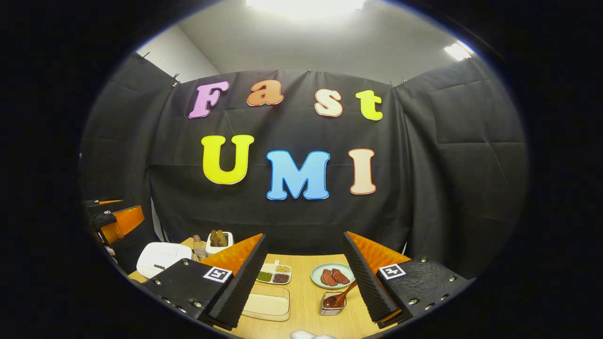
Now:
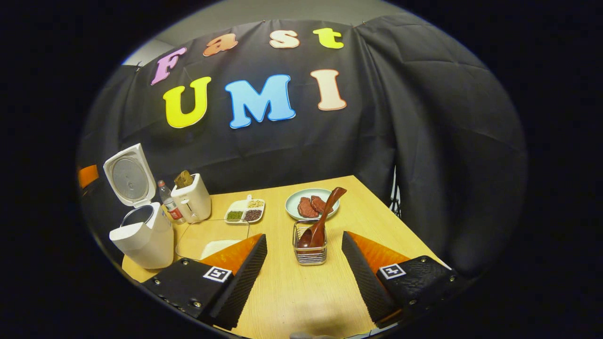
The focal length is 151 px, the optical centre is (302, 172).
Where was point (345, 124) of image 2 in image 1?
[371, 207]
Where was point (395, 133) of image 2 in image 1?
[413, 215]
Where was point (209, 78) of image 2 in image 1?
[252, 138]
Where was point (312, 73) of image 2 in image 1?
[350, 152]
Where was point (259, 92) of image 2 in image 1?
[299, 168]
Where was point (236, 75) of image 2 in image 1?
[278, 141]
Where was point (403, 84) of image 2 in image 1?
[429, 168]
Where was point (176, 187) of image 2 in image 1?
[210, 243]
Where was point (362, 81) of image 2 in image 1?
[392, 162]
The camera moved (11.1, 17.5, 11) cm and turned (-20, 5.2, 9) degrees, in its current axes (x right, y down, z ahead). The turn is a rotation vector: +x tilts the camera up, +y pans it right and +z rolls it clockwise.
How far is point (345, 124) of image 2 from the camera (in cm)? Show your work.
Match in image 1: (371, 207)
Lens distortion: too large to triangulate
Estimated depth ≈ 78.6 cm
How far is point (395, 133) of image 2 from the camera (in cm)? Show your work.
Match in image 1: (413, 215)
Lens distortion: too large to triangulate
Estimated depth ≈ 69.5 cm
